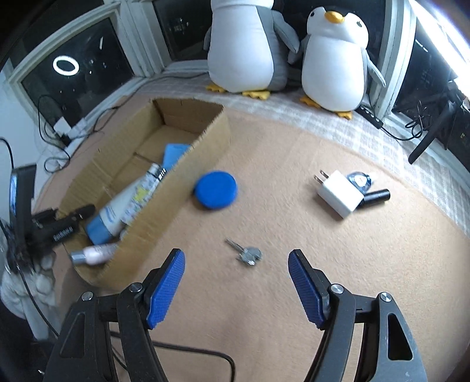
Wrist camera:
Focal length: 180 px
A grasp on the blue round lid at <216, 190> requires a jaw opening of about 5 cm.
Between the blue round lid at <216, 190> and the cardboard box at <199, 124>, the distance is 12 cm.
